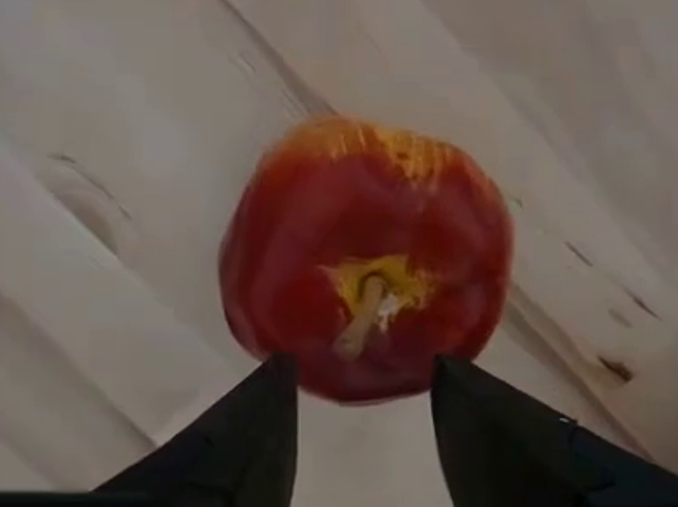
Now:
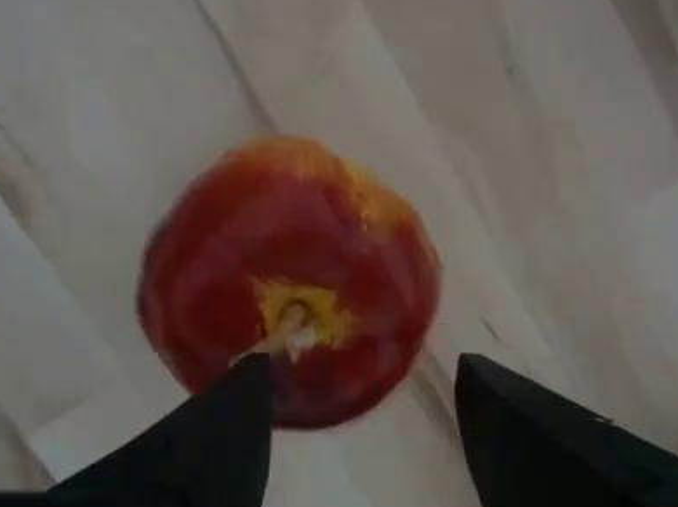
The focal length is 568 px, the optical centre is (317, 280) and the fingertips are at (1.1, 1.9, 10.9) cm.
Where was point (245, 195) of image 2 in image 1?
[290, 190]
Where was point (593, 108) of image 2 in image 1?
out of view
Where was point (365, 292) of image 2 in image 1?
[434, 247]
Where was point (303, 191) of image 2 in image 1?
[341, 170]
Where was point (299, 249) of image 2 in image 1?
[356, 226]
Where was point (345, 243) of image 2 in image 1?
[398, 207]
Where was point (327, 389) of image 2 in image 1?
[422, 350]
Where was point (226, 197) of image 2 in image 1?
[273, 197]
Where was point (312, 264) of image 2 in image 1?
[373, 237]
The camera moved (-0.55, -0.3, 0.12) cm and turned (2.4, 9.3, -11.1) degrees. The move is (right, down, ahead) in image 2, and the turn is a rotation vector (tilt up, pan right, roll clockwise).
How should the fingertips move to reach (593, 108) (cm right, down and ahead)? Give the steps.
Same point in image 1: out of view, so can't triangulate
Depth ≈ 20.4 cm
Right of the camera = (x - centre x) * depth / focal length = (593 - 317) * 20.4 / 568 = 9.9 cm
Down from the camera = (y - centre y) * depth / focal length = (108 - 280) * 20.4 / 568 = -6.2 cm
From the fingertips = (right, down, depth) - fingertips = (9.9, -6.2, 20.4) - (1.1, 1.9, 10.9) = (8.8, -8.1, 9.5) cm
Between the fingers? no
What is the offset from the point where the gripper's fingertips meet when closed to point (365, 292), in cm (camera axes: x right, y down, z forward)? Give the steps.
Same point in image 1: (434, 247)
Lens distortion: small
Corrected for the turn = (434, 247) rotated by (-2.4, -9.3, 11.1) degrees = (342, 285)
Shift in x = 342 - 365 = -23 px
Pixels from centre = 342 - 317 = 25 px
Depth = (focal length * move right - pixels from centre * move ahead) / shift = (568 * (-0.55) - 25 * 0.12) / (-23) = (-312.4 - 3) / (-23) = -315.4 / (-23) = 13.7 cm
Right of the camera = (x - centre x) * depth / focal length = (365 - 317) * 13.7 / 568 = 1.2 cm
Down from the camera = (y - centre y) * depth / focal length = (292 - 280) * 13.7 / 568 = 0.3 cm
From the fingertips = (right, down, depth) - fingertips = (1.2, 0.3, 13.7) - (1.1, 1.9, 10.9) = (0.1, -1.6, 2.8) cm
Between the fingers? no
